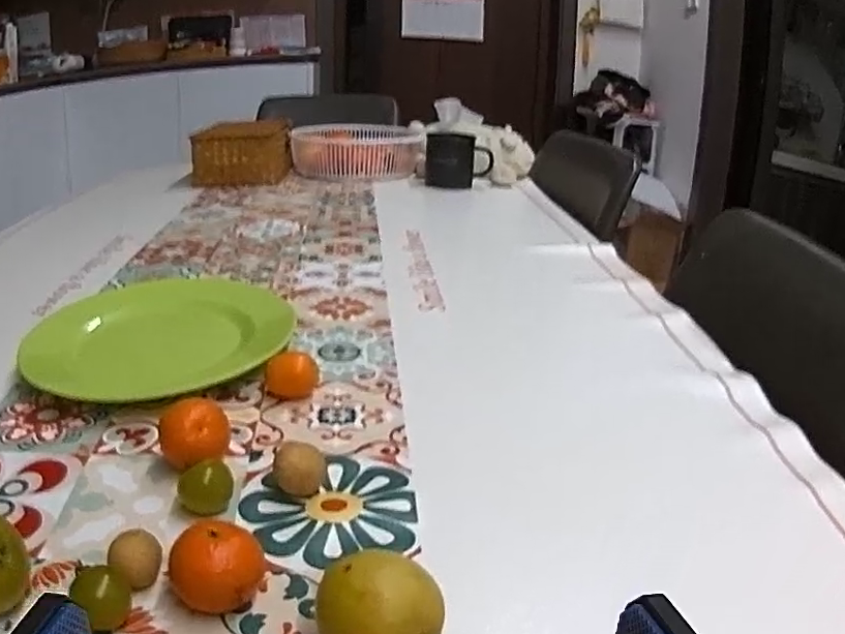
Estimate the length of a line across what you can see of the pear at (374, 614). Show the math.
Physical span ≈ 4.7 cm
Endpoints: (314, 614), (444, 614)
Span in the image = 444 - 314 = 130 px
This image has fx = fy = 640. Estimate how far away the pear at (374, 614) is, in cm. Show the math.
Depth = focal length * physical span / span in the image = 640 * 4.7 / 130 = 23.1 cm
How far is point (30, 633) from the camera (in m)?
0.09
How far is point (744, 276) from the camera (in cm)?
52.0
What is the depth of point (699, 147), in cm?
169.6
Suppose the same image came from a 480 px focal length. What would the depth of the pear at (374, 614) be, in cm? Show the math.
Depth = focal length * physical span / span in the image = 480 * 4.7 / 130 = 17.4 cm
